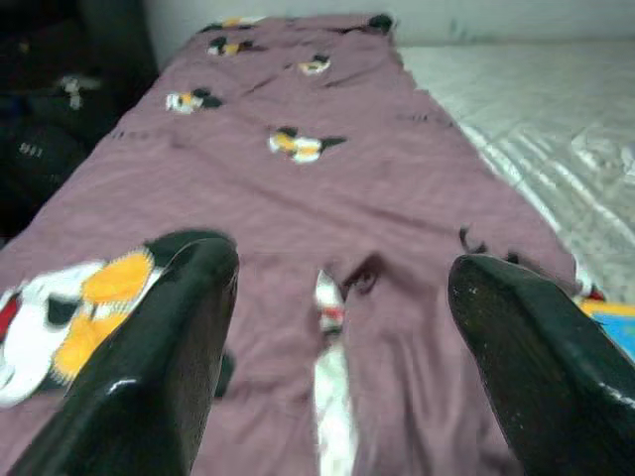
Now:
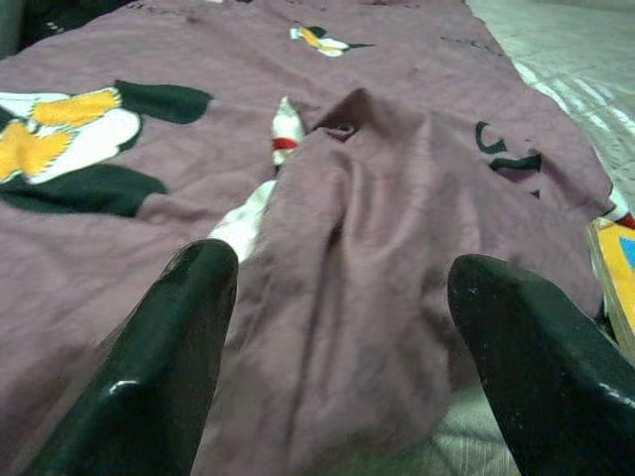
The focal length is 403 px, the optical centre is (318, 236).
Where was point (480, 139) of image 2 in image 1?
[465, 242]
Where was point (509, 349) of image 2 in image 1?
on the gripper
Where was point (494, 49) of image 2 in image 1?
[444, 119]
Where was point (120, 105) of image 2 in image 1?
[154, 264]
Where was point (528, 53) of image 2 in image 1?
[470, 111]
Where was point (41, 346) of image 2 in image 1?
out of view
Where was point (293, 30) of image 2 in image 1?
[270, 140]
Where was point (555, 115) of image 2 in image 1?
[515, 205]
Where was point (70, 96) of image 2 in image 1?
[106, 263]
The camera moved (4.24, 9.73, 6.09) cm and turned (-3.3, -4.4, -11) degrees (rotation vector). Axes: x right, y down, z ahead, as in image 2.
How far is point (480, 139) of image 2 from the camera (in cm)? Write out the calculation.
In image 1: (465, 242)
Lens distortion: small
Without the rotation = (465, 242) rotated by (3.3, 4.4, 11) degrees = (499, 251)
Shift in y = 251 - 139 = 112 px
Pixels from centre = 251 - 236 = 15 px
Depth = (focal length × move down - pixels from centre × move ahead) / shift = (403 × 9.73 - 15 × 6.09) / 112 = (3921.19 - 91.35) / 112 = 3829.84 / 112 = 34.2 cm
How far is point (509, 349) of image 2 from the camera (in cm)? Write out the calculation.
In image 1: it moves with the camera, so can't triangulate
Depth by eye ≈ 7.4 cm
